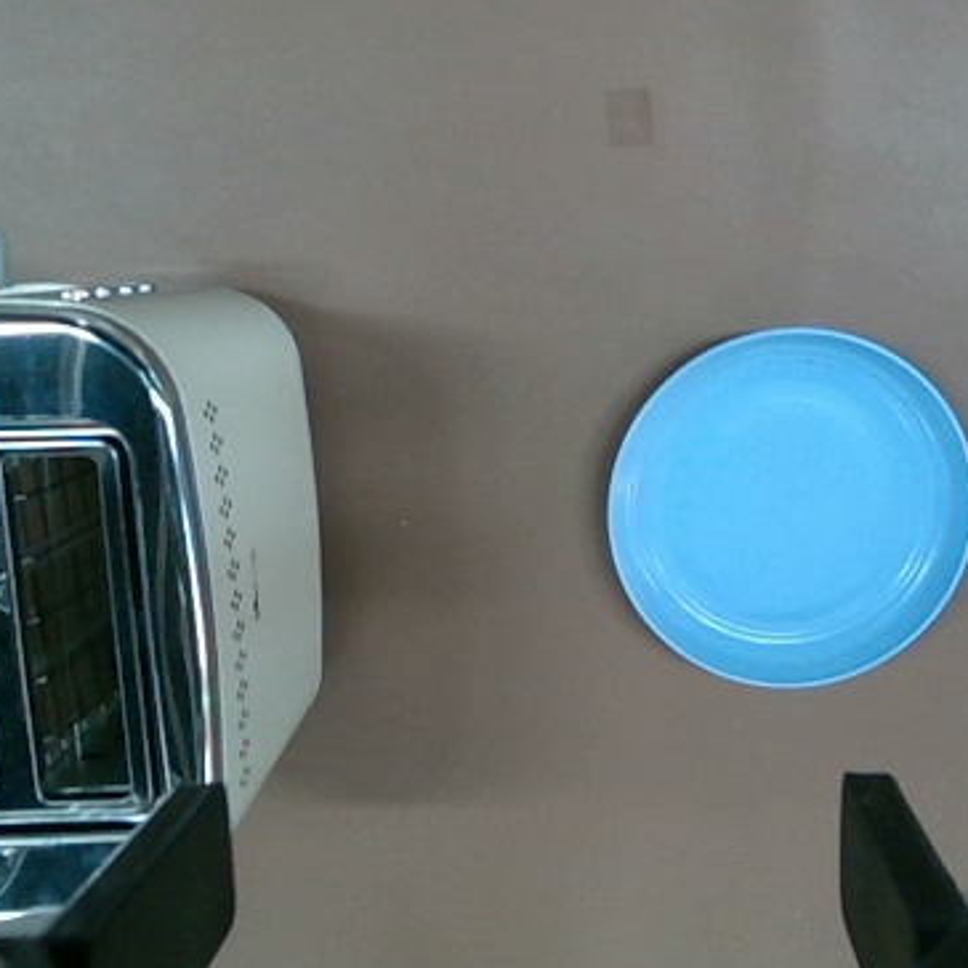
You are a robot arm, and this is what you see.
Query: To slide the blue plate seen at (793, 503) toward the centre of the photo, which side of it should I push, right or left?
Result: right
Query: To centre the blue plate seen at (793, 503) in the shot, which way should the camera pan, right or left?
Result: right
